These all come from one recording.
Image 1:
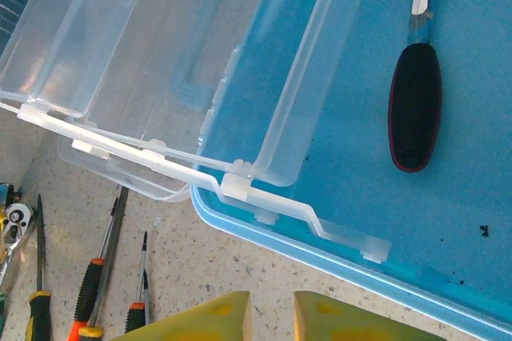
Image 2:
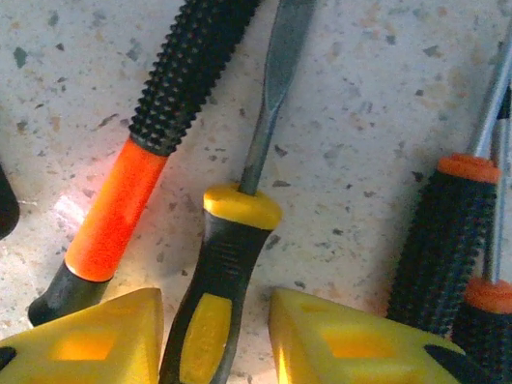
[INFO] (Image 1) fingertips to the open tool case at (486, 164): 12.5cm
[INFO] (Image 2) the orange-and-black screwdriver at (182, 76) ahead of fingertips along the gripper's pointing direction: 0.6cm
